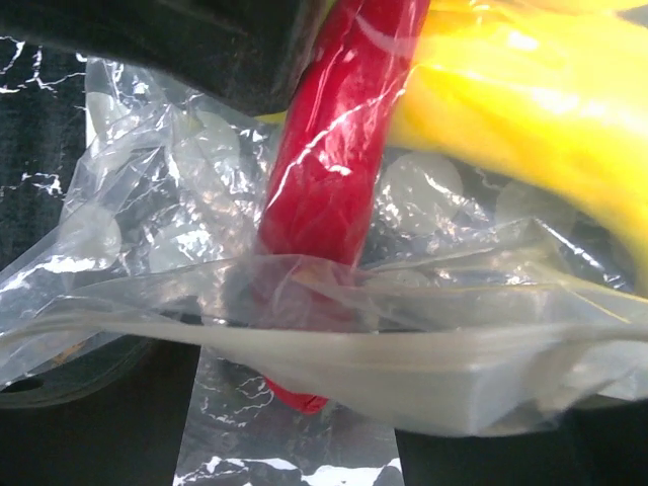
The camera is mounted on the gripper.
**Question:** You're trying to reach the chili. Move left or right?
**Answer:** Right.

